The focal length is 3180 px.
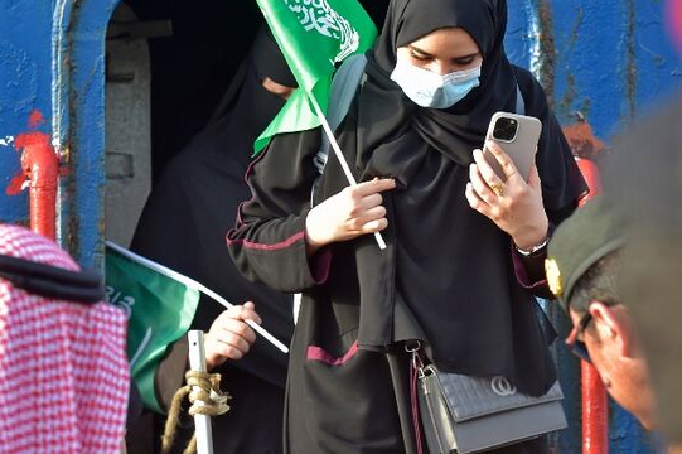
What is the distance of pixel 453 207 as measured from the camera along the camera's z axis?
301 inches

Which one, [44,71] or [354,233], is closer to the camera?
[354,233]

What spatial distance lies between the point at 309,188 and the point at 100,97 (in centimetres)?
120

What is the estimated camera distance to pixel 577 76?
30.9ft

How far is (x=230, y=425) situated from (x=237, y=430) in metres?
0.03

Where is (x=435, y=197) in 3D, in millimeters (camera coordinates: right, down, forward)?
(227, -71, 7651)

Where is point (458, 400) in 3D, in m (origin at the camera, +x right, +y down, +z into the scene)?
(0.27, 0.40, 7.32)

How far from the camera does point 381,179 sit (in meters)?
7.58

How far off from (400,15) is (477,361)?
0.87m

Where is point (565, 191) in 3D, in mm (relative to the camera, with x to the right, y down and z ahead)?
(560, -90, 7942)

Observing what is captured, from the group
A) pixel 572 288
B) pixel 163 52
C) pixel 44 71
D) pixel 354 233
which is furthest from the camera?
pixel 163 52

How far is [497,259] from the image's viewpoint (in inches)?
300

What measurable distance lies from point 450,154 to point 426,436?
716mm

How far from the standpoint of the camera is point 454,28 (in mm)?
7510

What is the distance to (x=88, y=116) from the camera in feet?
29.6

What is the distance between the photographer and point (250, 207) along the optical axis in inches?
319

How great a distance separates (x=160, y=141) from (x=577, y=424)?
3243 mm

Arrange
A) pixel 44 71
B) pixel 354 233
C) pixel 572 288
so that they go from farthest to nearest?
pixel 44 71
pixel 354 233
pixel 572 288

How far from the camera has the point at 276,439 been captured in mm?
9148

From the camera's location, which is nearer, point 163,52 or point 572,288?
point 572,288

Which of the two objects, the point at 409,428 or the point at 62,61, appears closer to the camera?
the point at 409,428

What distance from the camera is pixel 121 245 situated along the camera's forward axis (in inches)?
436

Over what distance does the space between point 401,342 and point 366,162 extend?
1.71 ft
